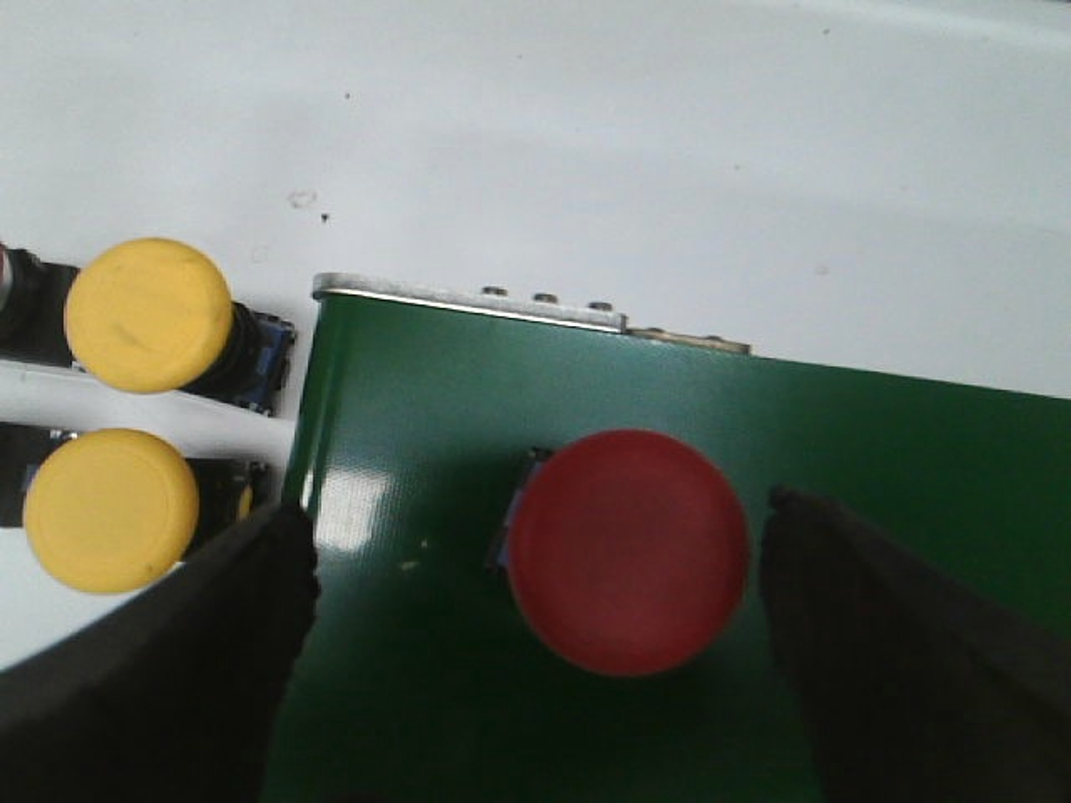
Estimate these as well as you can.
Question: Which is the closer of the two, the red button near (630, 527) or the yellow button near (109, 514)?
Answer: red button

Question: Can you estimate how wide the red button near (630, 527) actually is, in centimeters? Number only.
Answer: 3.7

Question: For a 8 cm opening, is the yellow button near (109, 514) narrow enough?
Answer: Yes.

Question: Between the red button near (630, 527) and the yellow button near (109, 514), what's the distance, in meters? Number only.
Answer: 0.127

